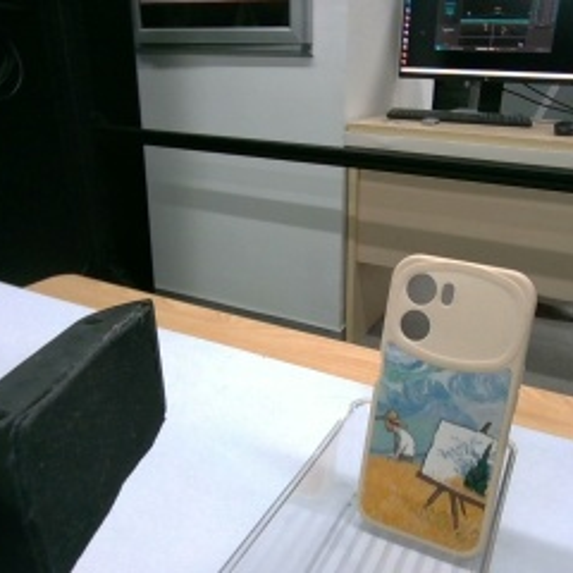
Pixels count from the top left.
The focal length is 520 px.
<question>Length of the phone?</question>
<answer>16.4 cm.</answer>
<question>To pick up the phone, how wide is it across?</question>
<answer>7.8 cm.</answer>
<question>please estimate depth for the phone</question>
<answer>28.6 cm.</answer>
